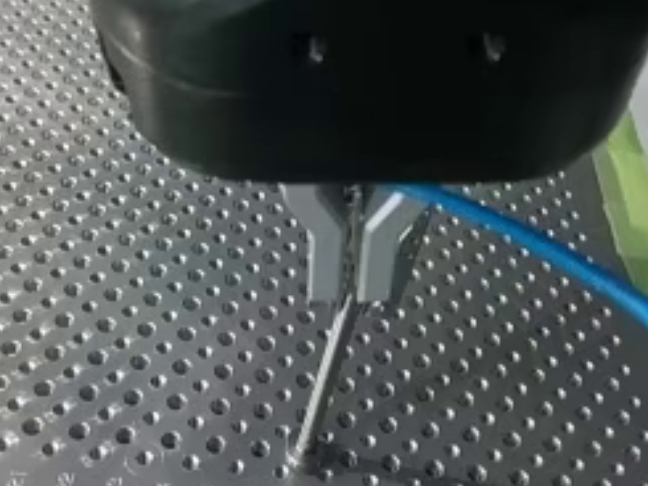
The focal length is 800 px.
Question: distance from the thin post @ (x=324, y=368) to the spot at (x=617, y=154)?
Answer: 35.1 centimeters.

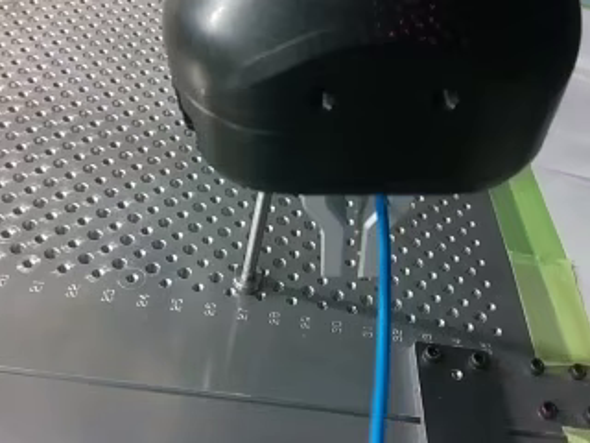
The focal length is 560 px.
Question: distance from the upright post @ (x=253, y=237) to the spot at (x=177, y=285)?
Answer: 6.1 centimeters.

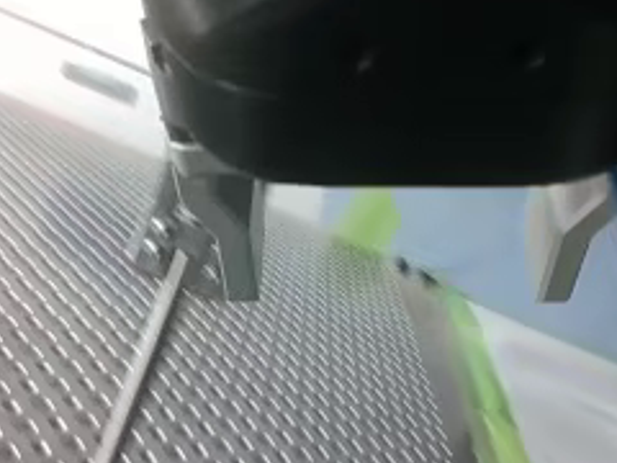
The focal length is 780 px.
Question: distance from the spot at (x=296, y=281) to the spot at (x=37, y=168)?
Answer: 23.6 centimeters.

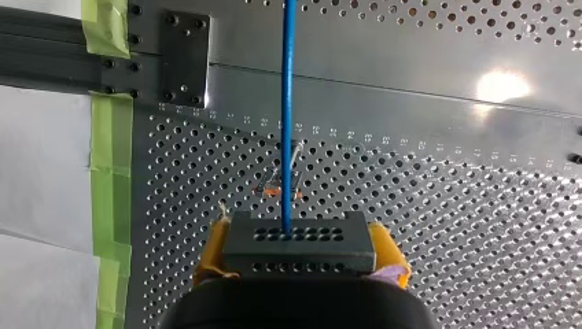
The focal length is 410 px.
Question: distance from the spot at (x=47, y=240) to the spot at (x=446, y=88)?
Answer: 52.8 centimeters.

